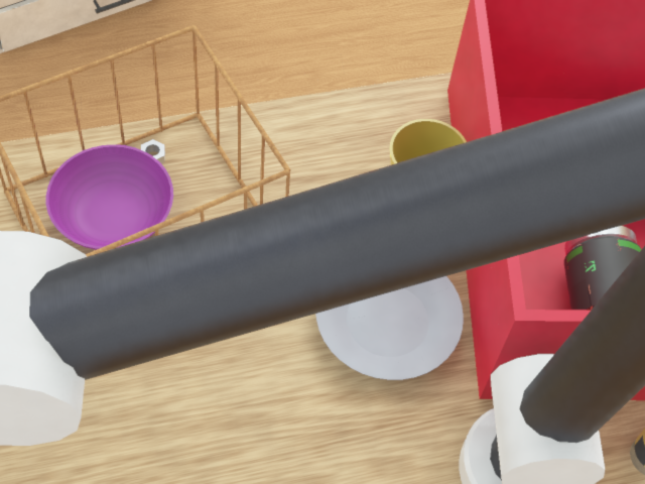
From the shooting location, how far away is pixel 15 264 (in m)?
0.62

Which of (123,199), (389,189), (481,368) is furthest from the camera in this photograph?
(123,199)

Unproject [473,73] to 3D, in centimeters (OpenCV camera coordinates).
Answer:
(15.9, -17.8, 117.2)

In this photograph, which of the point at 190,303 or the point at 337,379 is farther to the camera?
the point at 337,379

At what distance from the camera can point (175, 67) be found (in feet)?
8.12

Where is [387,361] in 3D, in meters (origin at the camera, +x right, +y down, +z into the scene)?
(0.066, 0.121, 1.122)

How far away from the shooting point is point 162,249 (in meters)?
0.61

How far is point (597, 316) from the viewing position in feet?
2.66

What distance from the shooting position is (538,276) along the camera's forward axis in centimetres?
119.2

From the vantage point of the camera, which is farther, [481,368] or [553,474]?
[481,368]

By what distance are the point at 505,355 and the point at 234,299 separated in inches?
19.20

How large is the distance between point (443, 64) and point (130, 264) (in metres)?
2.00

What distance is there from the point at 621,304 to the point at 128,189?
619 mm

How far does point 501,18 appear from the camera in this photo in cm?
120.7

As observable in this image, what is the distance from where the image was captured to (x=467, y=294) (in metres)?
1.18

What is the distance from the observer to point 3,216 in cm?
119.3

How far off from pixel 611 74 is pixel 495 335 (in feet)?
1.35
